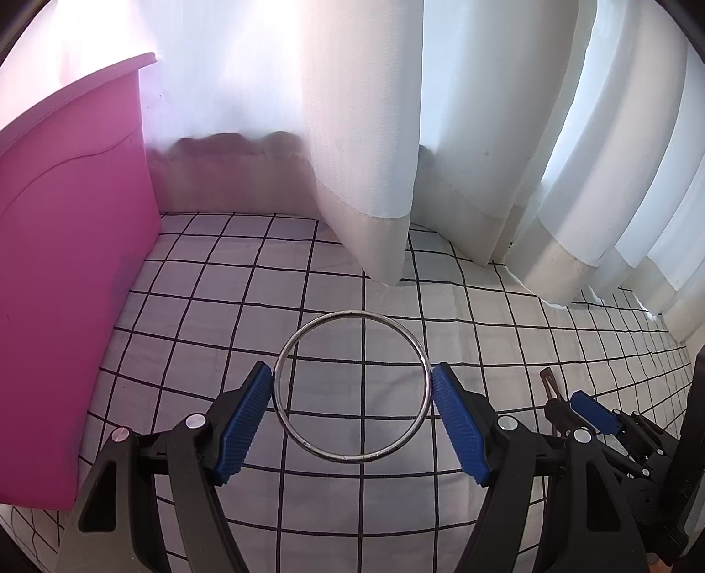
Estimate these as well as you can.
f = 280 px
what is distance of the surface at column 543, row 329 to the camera 22.7 cm
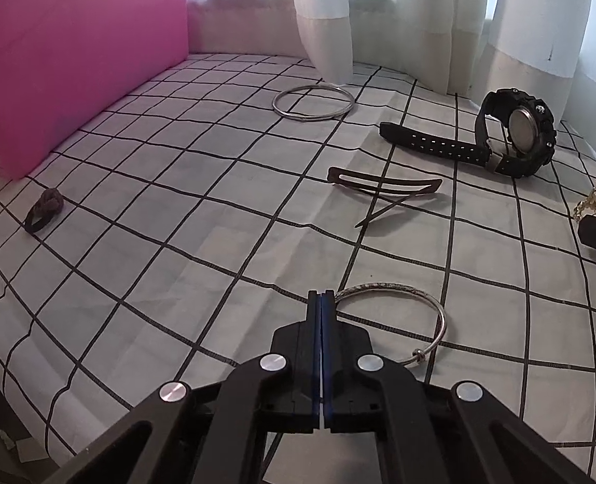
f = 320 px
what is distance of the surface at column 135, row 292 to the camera 14.3 cm
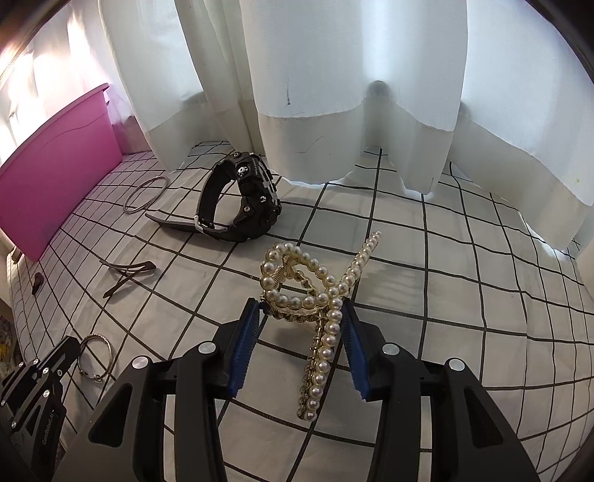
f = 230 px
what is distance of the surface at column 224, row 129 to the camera 23.6 cm
